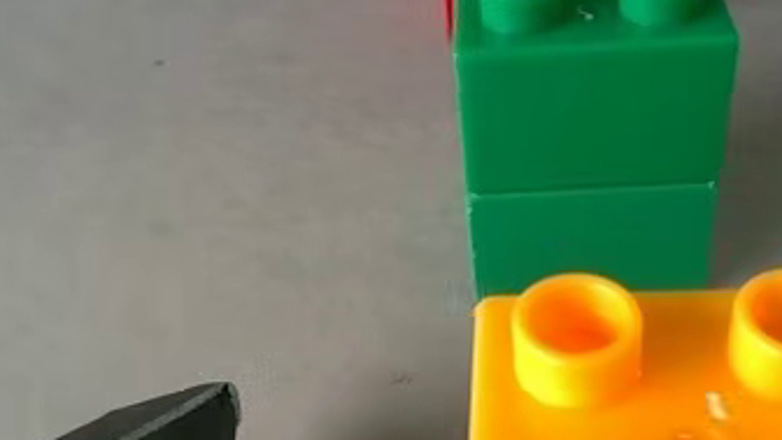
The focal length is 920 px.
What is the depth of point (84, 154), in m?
0.157
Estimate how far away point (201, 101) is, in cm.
16.6
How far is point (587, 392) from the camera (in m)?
0.075
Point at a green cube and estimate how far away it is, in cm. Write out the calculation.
Pixel: (599, 45)
Opposite edges: (454, 55), (735, 40)
Apparent size = sqrt((735 - 454)**2 + (55 - 40)**2) = 281 px
True size ~ 3.1 cm
Depth = focal length * true size / apparent size = 920 * 3.1 / 281 = 10.1 cm
